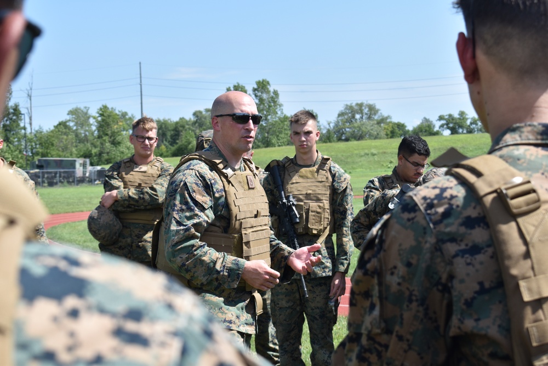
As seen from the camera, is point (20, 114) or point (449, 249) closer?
point (449, 249)

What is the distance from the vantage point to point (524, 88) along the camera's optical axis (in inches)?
70.7

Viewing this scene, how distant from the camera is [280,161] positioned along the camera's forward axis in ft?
20.0

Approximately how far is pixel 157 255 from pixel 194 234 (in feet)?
2.39

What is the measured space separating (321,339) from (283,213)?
1405 millimetres

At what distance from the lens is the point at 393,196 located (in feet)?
17.0

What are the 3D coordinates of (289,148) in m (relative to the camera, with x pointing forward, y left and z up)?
(56.62, -1.71, 3.77)

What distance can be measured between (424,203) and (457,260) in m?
0.21

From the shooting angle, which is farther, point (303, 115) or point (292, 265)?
point (303, 115)

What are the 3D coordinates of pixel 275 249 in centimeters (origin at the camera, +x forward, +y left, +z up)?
(425, -2, -55)

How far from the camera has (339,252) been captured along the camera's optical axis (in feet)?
18.8

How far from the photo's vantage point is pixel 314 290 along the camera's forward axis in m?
5.64

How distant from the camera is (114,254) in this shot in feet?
21.7

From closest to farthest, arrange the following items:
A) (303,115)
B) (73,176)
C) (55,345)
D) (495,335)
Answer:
(55,345) → (495,335) → (303,115) → (73,176)

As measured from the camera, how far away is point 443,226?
1654 mm

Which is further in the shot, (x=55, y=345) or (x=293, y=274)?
(x=293, y=274)

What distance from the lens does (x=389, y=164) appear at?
40.6m

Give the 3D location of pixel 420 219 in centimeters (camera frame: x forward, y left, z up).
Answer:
(168, -47, -12)

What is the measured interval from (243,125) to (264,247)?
979 millimetres

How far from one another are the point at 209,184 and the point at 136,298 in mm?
2868

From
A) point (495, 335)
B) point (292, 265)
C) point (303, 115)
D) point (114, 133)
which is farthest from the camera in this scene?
point (114, 133)

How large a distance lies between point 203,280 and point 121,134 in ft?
237

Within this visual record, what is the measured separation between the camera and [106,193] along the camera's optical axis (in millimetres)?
6523
